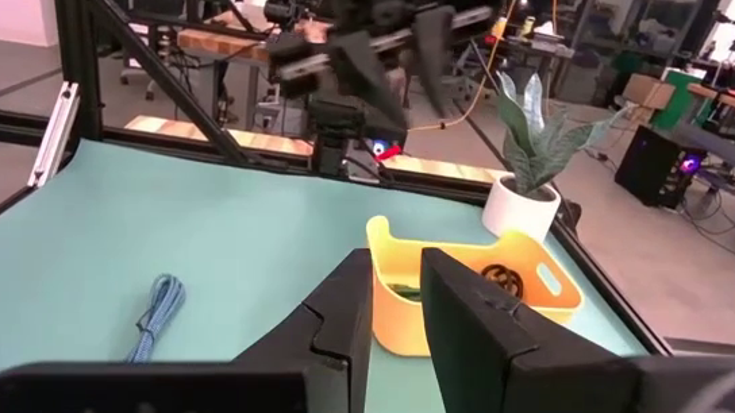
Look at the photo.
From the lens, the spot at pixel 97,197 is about 54 cm away.
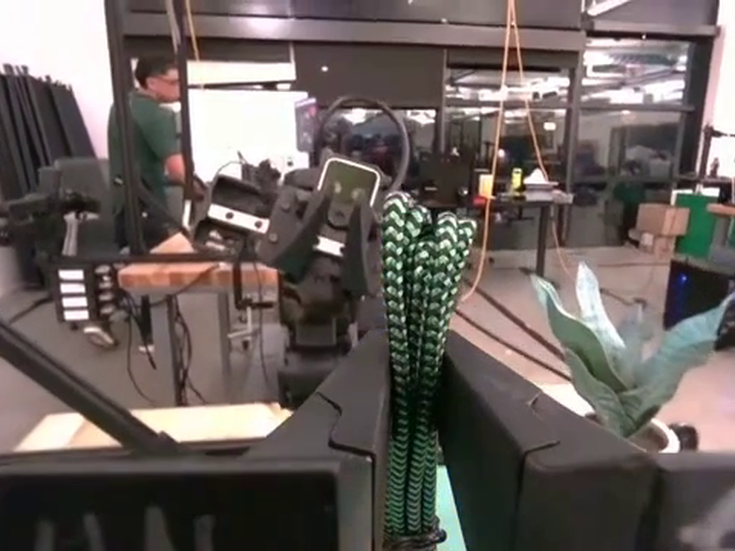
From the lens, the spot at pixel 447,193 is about 379 cm away.
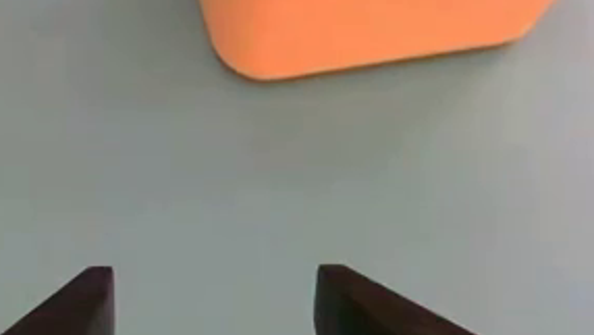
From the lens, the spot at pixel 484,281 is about 31 cm away.
